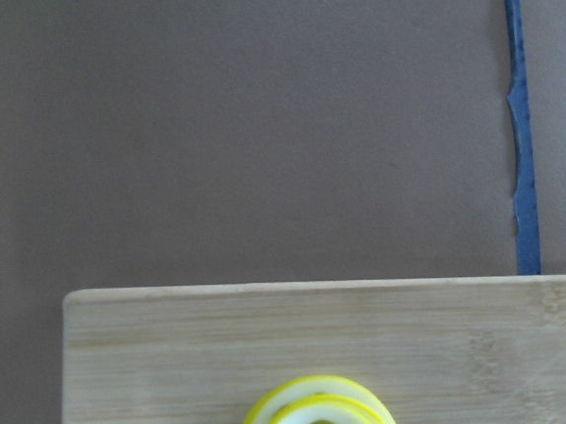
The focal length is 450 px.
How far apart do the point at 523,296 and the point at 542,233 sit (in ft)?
0.120

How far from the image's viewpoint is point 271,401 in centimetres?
15.5

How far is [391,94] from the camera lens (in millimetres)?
196

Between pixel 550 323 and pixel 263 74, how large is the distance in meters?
0.152

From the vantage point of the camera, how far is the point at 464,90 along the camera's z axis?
198 millimetres

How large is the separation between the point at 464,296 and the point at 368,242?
1.67 inches

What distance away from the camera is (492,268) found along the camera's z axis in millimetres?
191

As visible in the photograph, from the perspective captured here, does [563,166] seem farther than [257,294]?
Yes

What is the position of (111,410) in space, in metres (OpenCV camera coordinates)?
(-0.062, 0.072, 0.164)

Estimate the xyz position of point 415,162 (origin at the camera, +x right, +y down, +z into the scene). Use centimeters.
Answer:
(5.6, -2.1, 19.4)

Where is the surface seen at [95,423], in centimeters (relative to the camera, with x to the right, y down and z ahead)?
(-6.8, 7.7, 16.4)

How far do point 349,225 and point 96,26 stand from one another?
13.6 centimetres

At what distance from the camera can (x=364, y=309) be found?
0.559ft

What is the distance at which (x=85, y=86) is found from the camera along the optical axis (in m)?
0.192

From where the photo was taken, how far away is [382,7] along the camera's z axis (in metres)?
0.200

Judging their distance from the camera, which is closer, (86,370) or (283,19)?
(86,370)

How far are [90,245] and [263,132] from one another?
85 mm

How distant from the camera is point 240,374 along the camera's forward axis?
0.167 metres

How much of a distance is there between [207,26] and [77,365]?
0.146 m

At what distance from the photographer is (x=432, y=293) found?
172mm

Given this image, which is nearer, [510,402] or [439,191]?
[510,402]
